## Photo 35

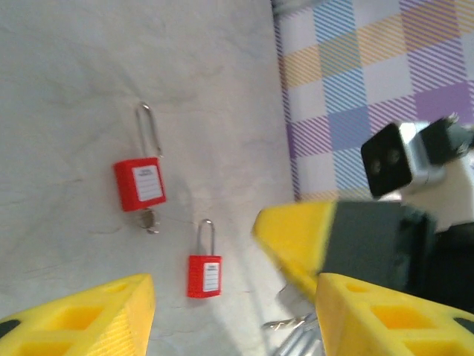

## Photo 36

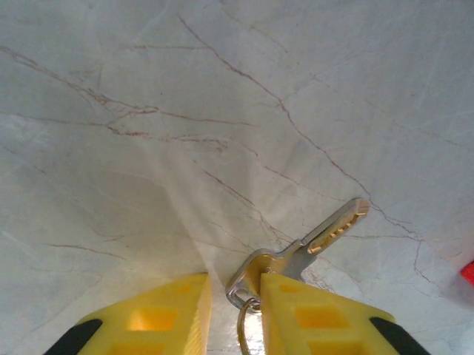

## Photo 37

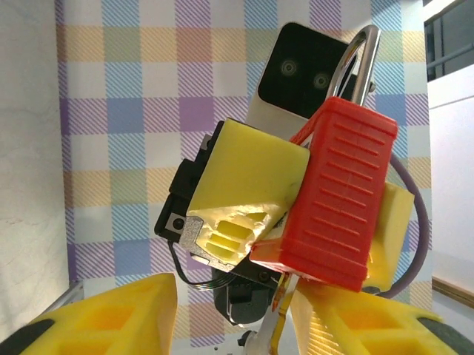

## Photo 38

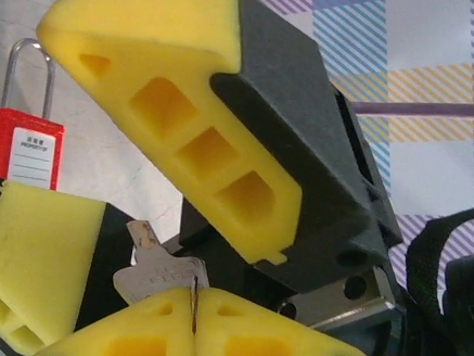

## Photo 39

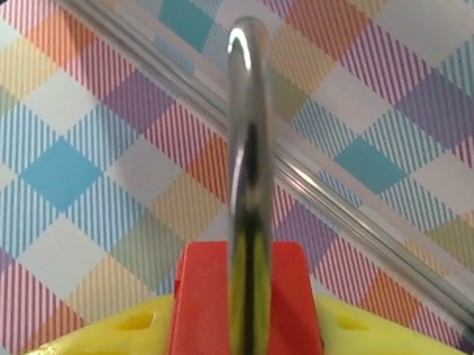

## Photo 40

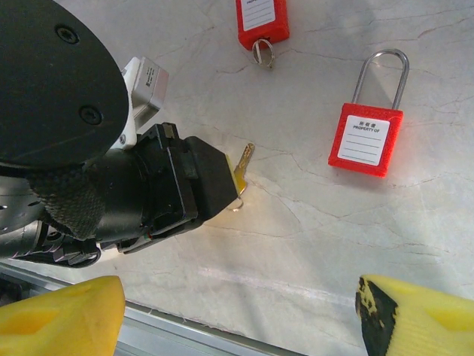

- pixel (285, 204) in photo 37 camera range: 8 cm
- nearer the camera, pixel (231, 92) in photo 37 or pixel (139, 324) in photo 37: pixel (139, 324) in photo 37
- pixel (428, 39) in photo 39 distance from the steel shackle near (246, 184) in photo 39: 54 cm
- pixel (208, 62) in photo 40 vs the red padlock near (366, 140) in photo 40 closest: the red padlock near (366, 140) in photo 40
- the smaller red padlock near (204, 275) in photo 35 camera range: 32 cm
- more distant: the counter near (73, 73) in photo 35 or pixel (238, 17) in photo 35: pixel (238, 17) in photo 35
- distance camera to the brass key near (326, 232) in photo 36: 9 cm
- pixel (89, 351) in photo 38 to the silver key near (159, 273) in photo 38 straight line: 7 cm
